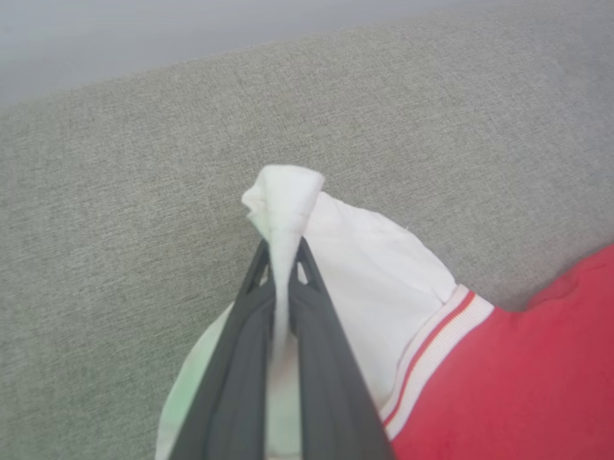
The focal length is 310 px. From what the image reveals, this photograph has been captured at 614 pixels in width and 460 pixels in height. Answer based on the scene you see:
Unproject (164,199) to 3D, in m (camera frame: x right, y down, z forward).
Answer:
(-0.075, -0.016, 0.162)

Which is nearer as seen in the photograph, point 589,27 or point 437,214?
point 437,214

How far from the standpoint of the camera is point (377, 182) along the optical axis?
7.05 inches

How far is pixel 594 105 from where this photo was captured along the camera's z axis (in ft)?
0.737

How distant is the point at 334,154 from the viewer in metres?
0.182

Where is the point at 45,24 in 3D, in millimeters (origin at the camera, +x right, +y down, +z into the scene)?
(-245, -193, 270)

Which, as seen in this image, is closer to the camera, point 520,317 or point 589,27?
point 520,317

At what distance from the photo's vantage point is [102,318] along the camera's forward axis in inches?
5.56

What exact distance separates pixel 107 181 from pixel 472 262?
0.660 feet

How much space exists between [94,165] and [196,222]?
0.066m

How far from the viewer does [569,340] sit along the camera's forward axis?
0.161m

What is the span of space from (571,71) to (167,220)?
309 millimetres

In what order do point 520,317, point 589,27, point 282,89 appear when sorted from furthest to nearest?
point 589,27 > point 282,89 > point 520,317

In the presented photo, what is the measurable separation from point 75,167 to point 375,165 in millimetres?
166

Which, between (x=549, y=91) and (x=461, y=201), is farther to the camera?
(x=549, y=91)

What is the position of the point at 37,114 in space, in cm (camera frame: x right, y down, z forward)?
(-15.9, -6.8, 17.4)

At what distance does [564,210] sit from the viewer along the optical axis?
0.627 feet

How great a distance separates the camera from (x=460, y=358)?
15.0 centimetres

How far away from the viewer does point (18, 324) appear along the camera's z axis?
0.446 ft

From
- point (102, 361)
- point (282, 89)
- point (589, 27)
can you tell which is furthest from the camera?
point (589, 27)

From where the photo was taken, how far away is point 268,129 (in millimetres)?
184

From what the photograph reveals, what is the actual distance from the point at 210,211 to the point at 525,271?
0.175 meters

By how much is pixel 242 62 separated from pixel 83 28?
0.689 ft
